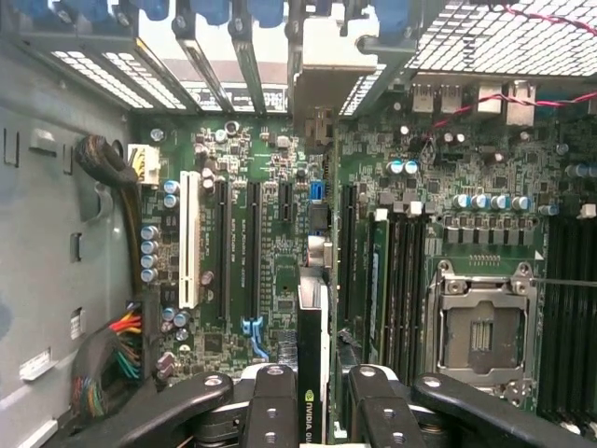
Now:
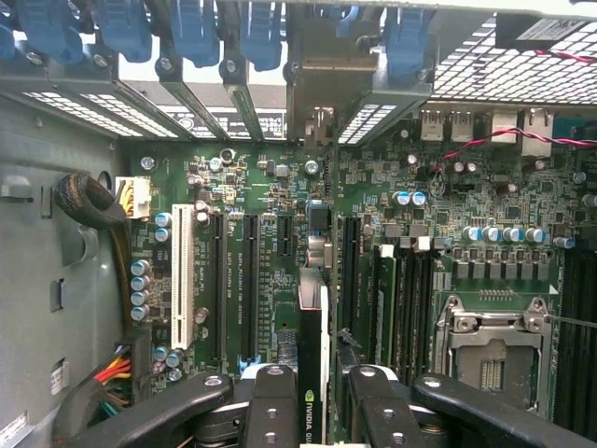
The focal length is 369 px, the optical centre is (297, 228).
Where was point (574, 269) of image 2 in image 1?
[557, 234]
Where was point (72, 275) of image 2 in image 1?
[89, 231]
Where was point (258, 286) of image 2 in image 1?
[260, 250]
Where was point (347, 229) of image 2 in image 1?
[344, 197]
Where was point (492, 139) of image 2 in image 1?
[479, 108]
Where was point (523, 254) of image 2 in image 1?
[510, 221]
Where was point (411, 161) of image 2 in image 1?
[404, 132]
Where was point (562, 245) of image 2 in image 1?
[546, 212]
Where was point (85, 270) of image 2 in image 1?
[100, 228]
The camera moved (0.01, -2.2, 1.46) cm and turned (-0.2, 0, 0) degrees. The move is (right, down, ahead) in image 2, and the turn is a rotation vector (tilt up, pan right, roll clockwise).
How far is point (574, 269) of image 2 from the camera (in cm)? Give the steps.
Same point in image 1: (557, 234)
Lens distortion: small
Corrected for the turn = (557, 234) rotated by (0.2, 0, 0) degrees = (557, 233)
Shift in y = 233 - 269 = -36 px
Pixels from centre = 233 - 228 = 5 px
Depth = (focal length · move down - pixels from centre · move ahead) / shift = (369 · (-2.2) - 5 · 1.46) / (-36) = (-811.8 - 7.3) / (-36) = -819.1 / (-36) = 22.8 cm
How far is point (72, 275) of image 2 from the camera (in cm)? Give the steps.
Same point in image 1: (89, 231)
Lens distortion: small
Corrected for the turn = (89, 231) rotated by (0.2, 0, 0) degrees = (89, 230)
Shift in y = 230 - 275 = -45 px
Pixels from centre = 230 - 228 = 2 px
Depth = (focal length · move down - pixels from centre · move ahead) / shift = (369 · (-2.2) - 2 · 1.46) / (-45) = (-811.8 - 2.92) / (-45) = -814.72 / (-45) = 18.1 cm
